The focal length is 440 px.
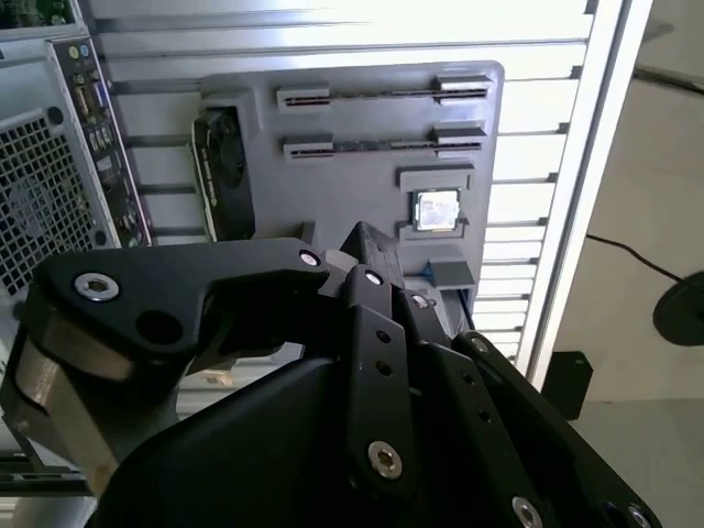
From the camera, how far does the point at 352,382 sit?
0.076m

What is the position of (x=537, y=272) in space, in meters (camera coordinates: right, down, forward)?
(0.171, 0.008, 0.397)

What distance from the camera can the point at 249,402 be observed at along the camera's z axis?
2.77 inches

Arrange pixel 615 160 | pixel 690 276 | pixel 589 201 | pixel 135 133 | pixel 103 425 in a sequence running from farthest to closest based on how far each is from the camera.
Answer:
pixel 690 276 → pixel 615 160 → pixel 589 201 → pixel 135 133 → pixel 103 425

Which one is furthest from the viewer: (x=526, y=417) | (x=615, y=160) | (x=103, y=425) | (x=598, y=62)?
(x=615, y=160)

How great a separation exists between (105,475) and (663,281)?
64.47 inches

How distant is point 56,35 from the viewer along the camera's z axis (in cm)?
25.3

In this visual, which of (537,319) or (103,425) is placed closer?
(103,425)

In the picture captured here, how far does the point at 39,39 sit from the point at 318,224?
212 millimetres

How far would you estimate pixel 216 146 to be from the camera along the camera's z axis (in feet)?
0.869

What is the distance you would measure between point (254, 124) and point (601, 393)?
172.3 cm

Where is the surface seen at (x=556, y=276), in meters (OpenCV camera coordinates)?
(0.190, 0.013, 0.401)

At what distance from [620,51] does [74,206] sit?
38.0cm

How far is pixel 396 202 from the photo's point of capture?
35.1 cm

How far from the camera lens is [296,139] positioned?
317 millimetres

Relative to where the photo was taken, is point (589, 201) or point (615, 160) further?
point (615, 160)

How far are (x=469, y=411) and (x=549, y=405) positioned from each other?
0.112 feet

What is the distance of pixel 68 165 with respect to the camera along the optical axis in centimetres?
26.3

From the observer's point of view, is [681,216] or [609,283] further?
[609,283]

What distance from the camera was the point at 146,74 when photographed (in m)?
0.307

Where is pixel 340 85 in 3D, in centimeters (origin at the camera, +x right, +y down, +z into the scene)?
(-0.7, -12.5, 30.5)

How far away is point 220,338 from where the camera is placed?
94 mm

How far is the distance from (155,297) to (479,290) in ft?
1.205
